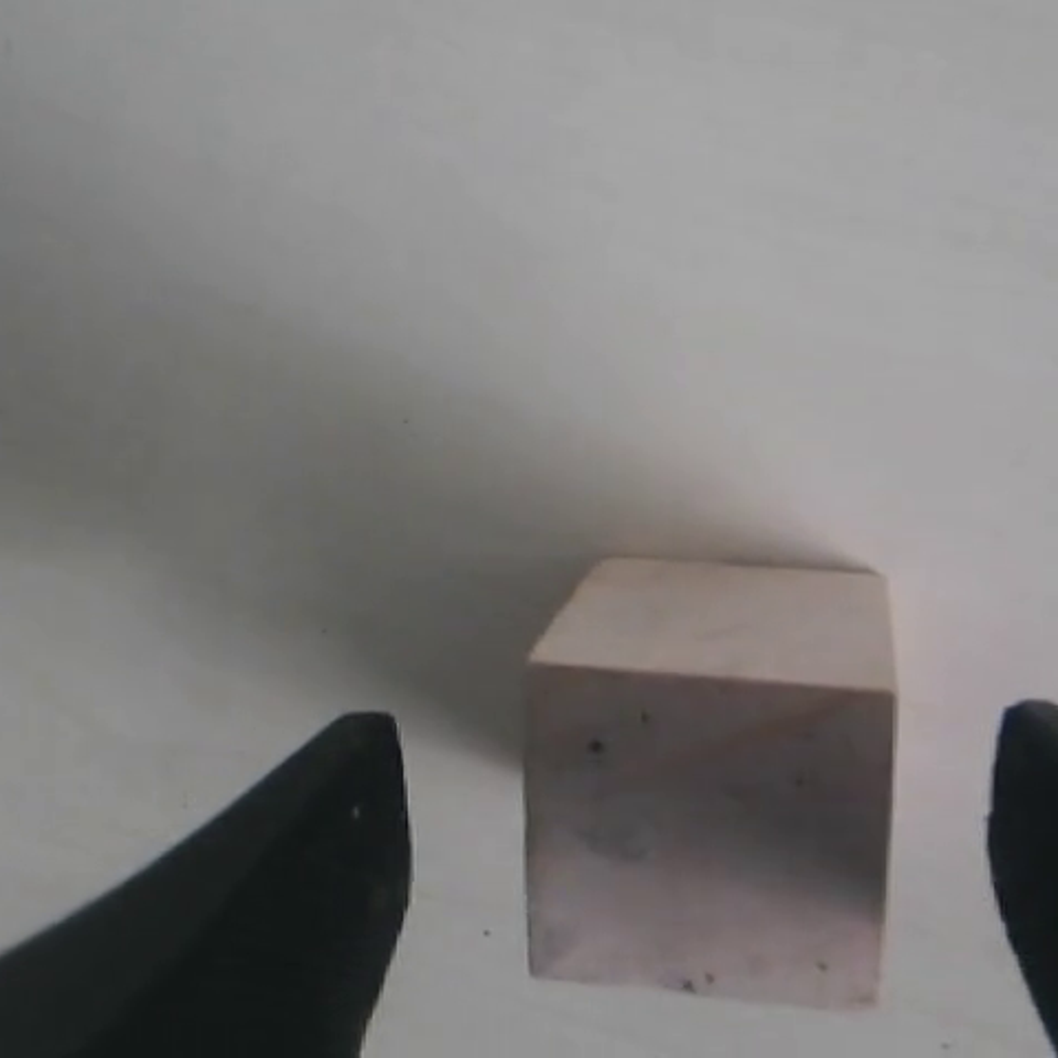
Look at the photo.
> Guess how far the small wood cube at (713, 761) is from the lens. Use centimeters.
Looks like 11.5 centimeters.
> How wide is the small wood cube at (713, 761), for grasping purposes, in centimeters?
I'd put it at 3.9 centimeters.
